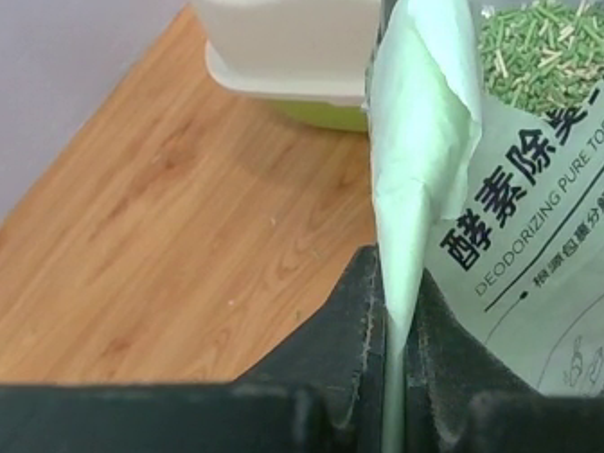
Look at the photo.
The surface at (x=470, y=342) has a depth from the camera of 3.8 inches.
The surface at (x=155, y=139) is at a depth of 25.3 inches.
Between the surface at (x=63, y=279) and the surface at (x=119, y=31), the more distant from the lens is the surface at (x=119, y=31).
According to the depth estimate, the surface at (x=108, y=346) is 21.3 inches from the camera.
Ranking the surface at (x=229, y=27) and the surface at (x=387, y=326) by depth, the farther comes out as the surface at (x=229, y=27).
